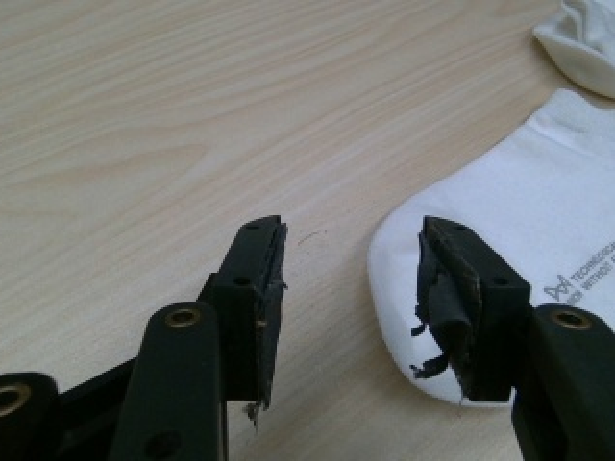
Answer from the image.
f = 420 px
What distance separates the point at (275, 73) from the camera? Depth: 203 mm.
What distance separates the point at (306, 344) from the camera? Depth: 132 mm.
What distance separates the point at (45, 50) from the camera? Depth: 200 mm.
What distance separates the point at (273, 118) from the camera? Depth: 187 mm.
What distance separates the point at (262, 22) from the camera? Depth: 227 mm.
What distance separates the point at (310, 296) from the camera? Depth: 141 mm.
